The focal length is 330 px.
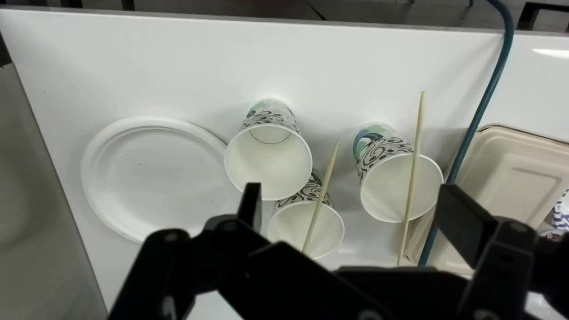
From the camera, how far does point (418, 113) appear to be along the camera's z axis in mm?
421

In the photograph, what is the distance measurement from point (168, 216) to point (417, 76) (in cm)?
39.7

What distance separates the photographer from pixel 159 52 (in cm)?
37.7

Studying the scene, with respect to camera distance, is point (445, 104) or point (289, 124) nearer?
point (289, 124)

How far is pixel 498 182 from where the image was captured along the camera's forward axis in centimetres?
38.7

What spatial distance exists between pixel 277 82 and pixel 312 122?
69 mm

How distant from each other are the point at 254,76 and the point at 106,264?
0.410 metres

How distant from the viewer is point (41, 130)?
1.379ft

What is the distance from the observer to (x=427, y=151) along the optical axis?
451mm

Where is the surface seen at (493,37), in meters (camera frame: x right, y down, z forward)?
(0.237, -0.143, 0.375)

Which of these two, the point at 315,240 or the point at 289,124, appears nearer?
the point at 289,124

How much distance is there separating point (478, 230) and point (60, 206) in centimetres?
52.6

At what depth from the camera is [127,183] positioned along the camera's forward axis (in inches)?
18.15

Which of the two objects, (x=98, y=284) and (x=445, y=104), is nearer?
(x=445, y=104)

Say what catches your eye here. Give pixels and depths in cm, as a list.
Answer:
- desk [155,71]: 38.7 cm
- boxy tray [510,189]: 39.4 cm
- straws [413,175]: 32.7 cm
- round plate [155,178]: 45.8 cm

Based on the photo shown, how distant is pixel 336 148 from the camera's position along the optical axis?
0.434 m

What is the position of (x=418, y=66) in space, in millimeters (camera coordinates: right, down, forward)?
(158, -114, 391)

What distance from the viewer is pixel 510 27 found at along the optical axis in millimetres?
369
